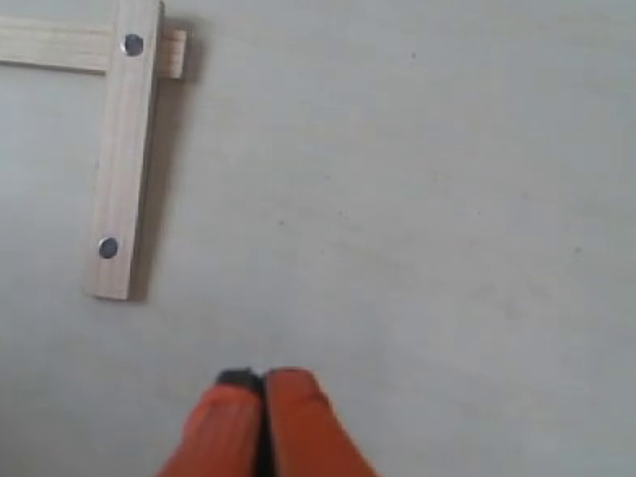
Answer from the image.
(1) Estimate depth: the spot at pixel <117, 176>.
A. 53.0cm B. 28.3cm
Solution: B
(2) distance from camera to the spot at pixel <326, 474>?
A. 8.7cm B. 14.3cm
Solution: A
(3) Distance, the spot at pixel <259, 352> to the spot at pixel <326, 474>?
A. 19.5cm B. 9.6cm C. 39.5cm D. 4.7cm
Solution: A
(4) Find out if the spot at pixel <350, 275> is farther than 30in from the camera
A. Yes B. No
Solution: B
